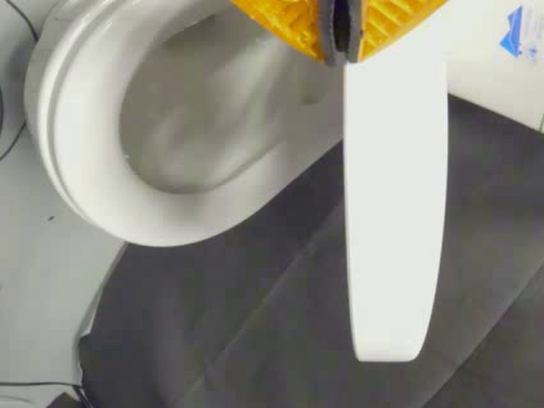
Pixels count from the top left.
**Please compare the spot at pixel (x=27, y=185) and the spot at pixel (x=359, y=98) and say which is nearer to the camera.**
The spot at pixel (x=359, y=98).

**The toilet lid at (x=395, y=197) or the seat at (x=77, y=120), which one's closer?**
The toilet lid.

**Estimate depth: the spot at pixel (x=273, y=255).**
About 77 centimetres.

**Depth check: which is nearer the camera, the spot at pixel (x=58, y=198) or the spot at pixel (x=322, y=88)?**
The spot at pixel (x=322, y=88).

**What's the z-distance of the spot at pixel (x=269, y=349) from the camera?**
About 74 centimetres.

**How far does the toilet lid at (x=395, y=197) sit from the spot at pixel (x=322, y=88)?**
About 35 centimetres.

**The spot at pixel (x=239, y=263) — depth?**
About 80 centimetres.

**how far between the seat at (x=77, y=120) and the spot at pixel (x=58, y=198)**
About 45 centimetres.

